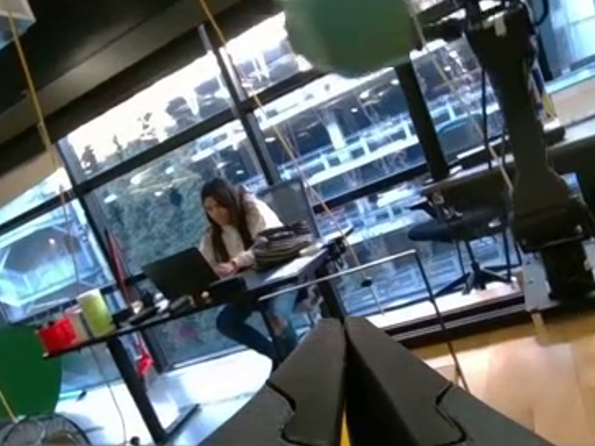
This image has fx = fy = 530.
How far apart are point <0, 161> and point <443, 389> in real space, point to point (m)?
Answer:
4.292
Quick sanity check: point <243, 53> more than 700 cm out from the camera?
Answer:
No
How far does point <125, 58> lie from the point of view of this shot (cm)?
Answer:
330.9
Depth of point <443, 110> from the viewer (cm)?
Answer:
292.0
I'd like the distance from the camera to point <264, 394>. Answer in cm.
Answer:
6.8
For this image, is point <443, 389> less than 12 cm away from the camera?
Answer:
Yes
